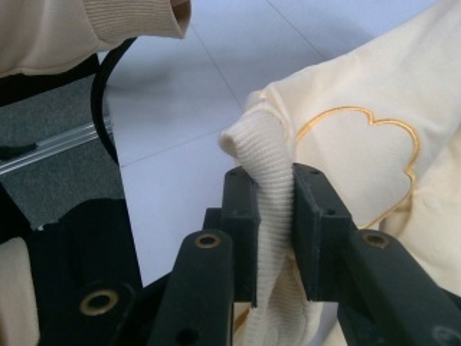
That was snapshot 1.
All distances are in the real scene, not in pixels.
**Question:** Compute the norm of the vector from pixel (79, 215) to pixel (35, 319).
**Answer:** 10.2 cm

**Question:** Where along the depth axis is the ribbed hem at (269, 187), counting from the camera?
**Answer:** 9.8 cm

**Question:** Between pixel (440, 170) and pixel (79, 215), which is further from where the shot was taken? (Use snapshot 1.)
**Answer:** Pixel (79, 215)

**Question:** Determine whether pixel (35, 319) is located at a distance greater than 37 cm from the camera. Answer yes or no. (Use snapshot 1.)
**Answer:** No

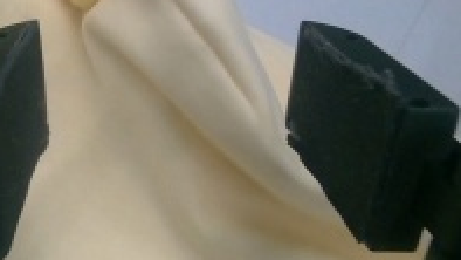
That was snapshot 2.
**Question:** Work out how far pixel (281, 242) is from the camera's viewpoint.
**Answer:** 17.3 cm

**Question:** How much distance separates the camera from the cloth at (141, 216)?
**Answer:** 16.5 cm

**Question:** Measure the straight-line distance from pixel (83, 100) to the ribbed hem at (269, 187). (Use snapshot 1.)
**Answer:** 146.8 cm

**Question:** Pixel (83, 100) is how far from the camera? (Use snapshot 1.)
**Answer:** 137.5 cm

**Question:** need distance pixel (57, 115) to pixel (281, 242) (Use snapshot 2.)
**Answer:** 8.6 cm

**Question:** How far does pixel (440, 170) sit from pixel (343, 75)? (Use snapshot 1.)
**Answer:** 8.8 cm

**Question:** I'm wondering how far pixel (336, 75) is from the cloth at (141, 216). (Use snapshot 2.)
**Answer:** 8.8 cm

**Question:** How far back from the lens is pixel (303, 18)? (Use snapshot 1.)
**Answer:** 32.8 cm

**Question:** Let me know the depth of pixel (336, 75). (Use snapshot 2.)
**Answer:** 10.3 cm

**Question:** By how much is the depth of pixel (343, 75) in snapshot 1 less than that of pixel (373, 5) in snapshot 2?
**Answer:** 9.4 cm

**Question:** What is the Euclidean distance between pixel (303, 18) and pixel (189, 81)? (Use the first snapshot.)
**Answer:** 14.4 cm

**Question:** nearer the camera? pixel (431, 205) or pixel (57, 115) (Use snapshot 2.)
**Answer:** Pixel (431, 205)

